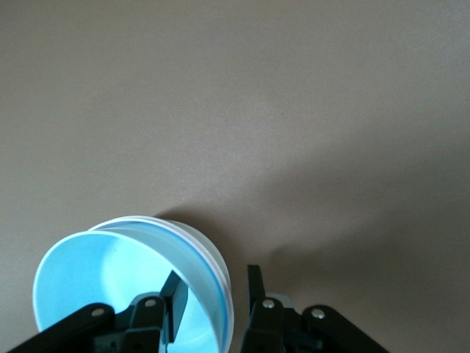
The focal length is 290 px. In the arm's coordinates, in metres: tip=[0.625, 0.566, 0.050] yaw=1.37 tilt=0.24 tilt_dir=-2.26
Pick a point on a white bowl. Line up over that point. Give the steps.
White bowl: pixel (192, 240)
Where the gripper would land: (218, 281)
Gap right in the image ≈ -0.019 m
Gap up in the image ≈ 0.021 m
Image right, in the arm's axes = (cos(yaw), sin(yaw)) = (cos(1.37), sin(1.37)) = (0.199, 0.980)
Image up, in the arm's axes = (-sin(yaw), cos(yaw)) = (-0.980, 0.199)
Move = gap right · image right + gap up · image up = -0.019 · (0.199, 0.980) + 0.021 · (-0.980, 0.199) = (-0.024, -0.014) m
Target = tip + move = (0.625, 0.566) + (-0.024, -0.014) = (0.601, 0.552) m
Length of the move = √((-0.024)² + (-0.014)²) = 0.028 m
Lined up already (within 0.02 m)? 0.028 ≥ 0.02, so no
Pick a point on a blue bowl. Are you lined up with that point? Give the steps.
Blue bowl: pixel (103, 279)
Where the gripper would land: (218, 281)
Gap right in the image ≈ -0.090 m
Gap up in the image ≈ -0.011 m
Image right, in the arm's axes = (cos(yaw), sin(yaw)) = (cos(1.37), sin(1.37)) = (0.199, 0.980)
Image up, in the arm's axes = (-sin(yaw), cos(yaw)) = (-0.980, 0.199)
Move = gap right · image right + gap up · image up = -0.090 · (0.199, 0.980) + (-0.011) · (-0.980, 0.199) = (-0.007, -0.090) m
Target = tip + move = (0.625, 0.566) + (-0.007, -0.090) = (0.618, 0.476) m
Length of the move = √((-0.007)² + (-0.090)²) = 0.090 m
Lined up (within 0.02 m)? 0.090 ≥ 0.02, so no
